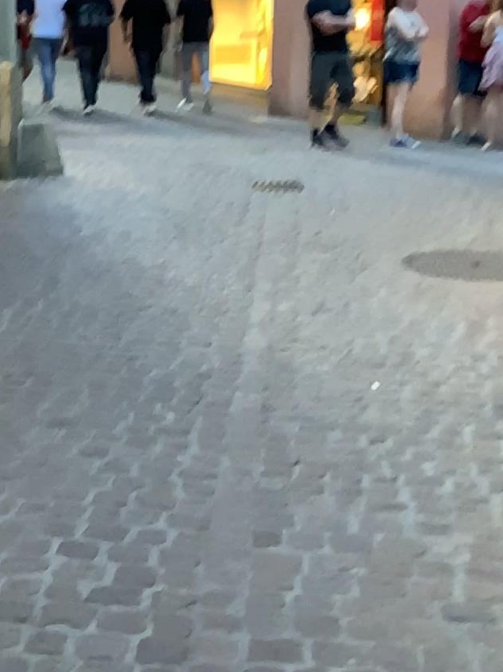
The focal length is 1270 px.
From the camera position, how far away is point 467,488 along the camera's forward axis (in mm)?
3351

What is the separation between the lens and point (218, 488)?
3327 mm

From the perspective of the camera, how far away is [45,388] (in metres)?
4.07

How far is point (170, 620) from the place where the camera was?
2627 millimetres

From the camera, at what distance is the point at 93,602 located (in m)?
2.68

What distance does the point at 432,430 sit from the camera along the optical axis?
379cm

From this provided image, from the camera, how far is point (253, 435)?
3.72 m
